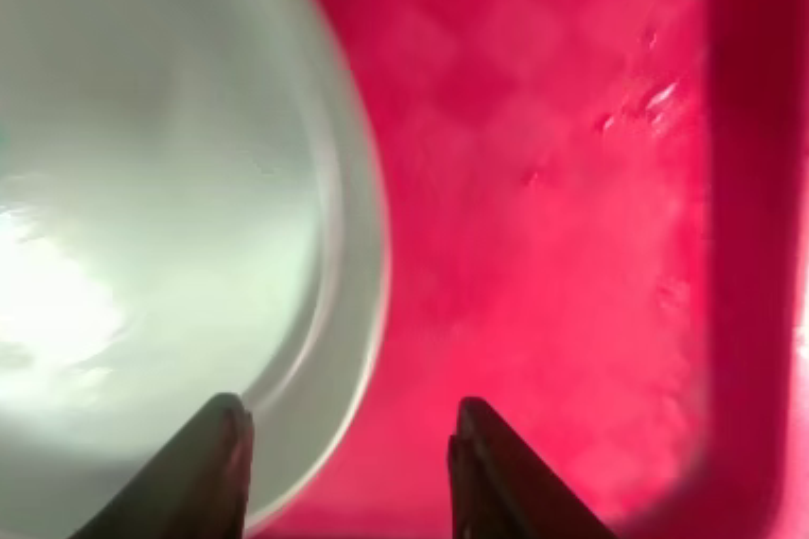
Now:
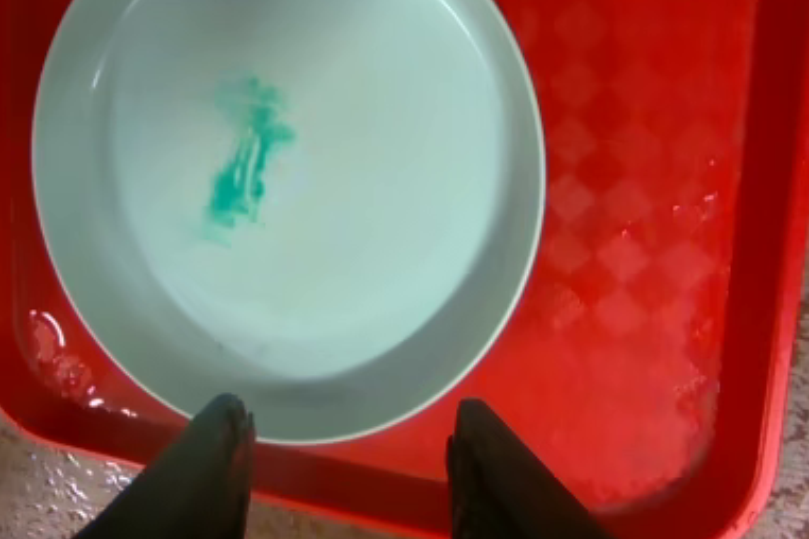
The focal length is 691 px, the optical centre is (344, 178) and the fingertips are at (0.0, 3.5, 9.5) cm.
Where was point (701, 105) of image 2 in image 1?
out of view
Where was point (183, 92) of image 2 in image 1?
out of view
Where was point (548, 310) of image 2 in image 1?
[435, 316]
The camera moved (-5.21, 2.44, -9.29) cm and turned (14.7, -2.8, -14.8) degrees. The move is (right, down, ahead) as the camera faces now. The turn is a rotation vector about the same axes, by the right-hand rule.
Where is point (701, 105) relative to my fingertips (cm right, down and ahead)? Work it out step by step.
Match in image 1: out of view, so can't triangulate
Estimated depth ≈ 20.2 cm
Right of the camera = (x - centre x) × depth / focal length = (701 - 344) × 20.2 / 691 = 10.4 cm
Down from the camera = (y - centre y) × depth / focal length = (105 - 178) × 20.2 / 691 = -2.1 cm
Offset = (right, down, depth) - fingertips = (10.4, -2.1, 20.2) - (0.0, 3.5, 9.5) = (10.4, -5.6, 10.7) cm
Would closing now pinch that exact spot? no
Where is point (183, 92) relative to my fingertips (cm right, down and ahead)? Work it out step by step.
Match in image 1: out of view, so can't triangulate
Estimated depth ≈ 25.7 cm
Right of the camera = (x - centre x) × depth / focal length = (183 - 344) × 25.7 / 691 = -6.0 cm
Down from the camera = (y - centre y) × depth / focal length = (92 - 178) × 25.7 / 691 = -3.2 cm
Offset = (right, down, depth) - fingertips = (-6.0, -3.2, 25.7) - (0.0, 3.5, 9.5) = (-6.0, -6.7, 16.2) cm
Would closing now pinch that exact spot? no
